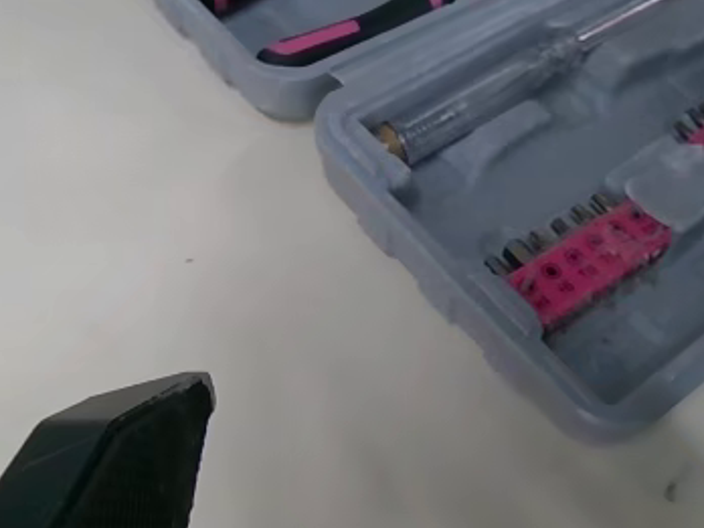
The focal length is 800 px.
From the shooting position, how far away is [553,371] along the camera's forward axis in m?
0.17

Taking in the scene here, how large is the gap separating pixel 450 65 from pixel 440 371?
93 millimetres

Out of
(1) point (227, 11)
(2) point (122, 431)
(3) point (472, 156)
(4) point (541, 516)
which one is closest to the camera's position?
(2) point (122, 431)

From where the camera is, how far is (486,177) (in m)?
0.22

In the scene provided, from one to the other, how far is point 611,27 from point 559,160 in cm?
5.7

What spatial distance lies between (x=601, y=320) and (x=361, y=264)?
6.3 cm

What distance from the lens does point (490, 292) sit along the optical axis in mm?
188

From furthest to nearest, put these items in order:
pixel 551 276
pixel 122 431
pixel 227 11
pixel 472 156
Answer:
pixel 227 11, pixel 472 156, pixel 551 276, pixel 122 431

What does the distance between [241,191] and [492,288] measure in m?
0.08

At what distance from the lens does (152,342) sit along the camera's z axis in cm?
19.5

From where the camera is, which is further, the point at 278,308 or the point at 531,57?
the point at 531,57

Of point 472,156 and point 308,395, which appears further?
point 472,156

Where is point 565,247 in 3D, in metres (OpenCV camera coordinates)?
(0.055, -0.004, 0.201)

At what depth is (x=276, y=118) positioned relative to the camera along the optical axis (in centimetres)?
23.8

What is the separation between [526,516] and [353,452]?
0.138 feet

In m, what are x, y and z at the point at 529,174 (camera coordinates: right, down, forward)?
(0.050, -0.025, 0.224)

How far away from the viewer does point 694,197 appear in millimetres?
212

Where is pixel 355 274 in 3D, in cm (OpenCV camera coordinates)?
(0.1, 0.3, 20.9)

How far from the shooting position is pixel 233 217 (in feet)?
0.71

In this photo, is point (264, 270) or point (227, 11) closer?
point (264, 270)

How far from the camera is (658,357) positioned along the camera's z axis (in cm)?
19.3

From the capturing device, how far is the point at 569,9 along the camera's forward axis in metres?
0.25

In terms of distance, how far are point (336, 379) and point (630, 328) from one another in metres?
0.07
